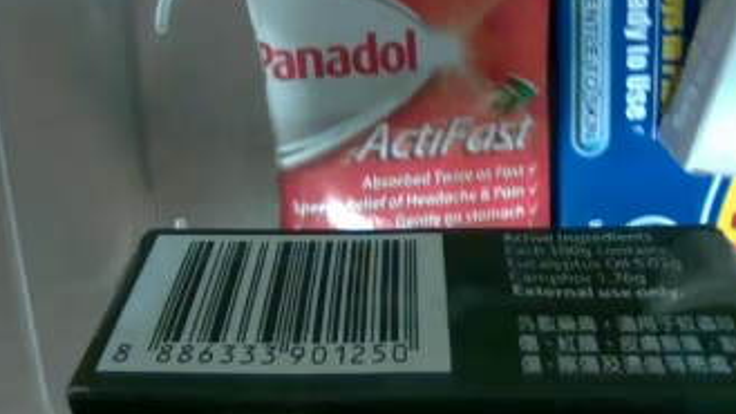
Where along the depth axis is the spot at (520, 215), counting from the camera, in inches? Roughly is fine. I'd estimate 7 inches.
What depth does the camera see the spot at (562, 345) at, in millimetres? The spot at (562, 345) sits about 63 millimetres away.
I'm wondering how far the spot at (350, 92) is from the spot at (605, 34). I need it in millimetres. I'd say 61 millimetres.
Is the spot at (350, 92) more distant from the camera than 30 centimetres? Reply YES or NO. NO
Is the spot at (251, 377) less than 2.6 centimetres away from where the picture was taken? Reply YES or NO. NO
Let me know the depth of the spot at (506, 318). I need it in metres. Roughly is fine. Its depth is about 0.07 metres.
